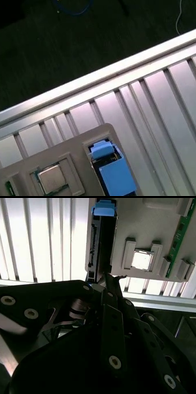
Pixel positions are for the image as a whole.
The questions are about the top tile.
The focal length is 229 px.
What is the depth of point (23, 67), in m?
1.139
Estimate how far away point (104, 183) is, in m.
0.171
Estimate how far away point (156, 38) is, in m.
1.167
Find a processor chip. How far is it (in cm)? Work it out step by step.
Position in the image: (52, 178)
Endpoints: (47, 167), (56, 191)
Size in the image = sqrt((56 - 47)^2 + (191 - 167)^2) = 26 px
True size: about 3.4 cm
Depth = focal length * true size / size in the image = 229 * 3.4 / 26 = 29.9 cm
